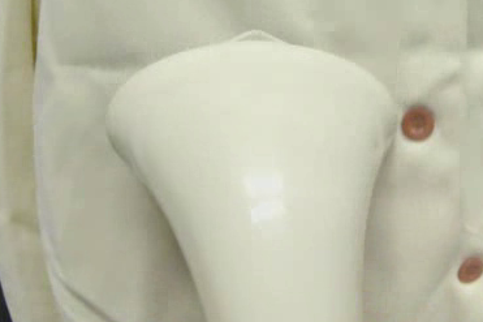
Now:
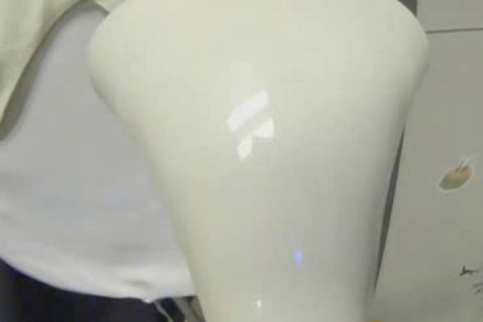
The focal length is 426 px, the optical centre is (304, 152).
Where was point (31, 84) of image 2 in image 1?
out of view
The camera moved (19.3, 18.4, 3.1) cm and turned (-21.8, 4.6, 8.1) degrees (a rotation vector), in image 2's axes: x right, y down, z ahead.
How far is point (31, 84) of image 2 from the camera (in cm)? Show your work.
In image 1: out of view, so can't triangulate
Estimated depth ≈ 25.1 cm
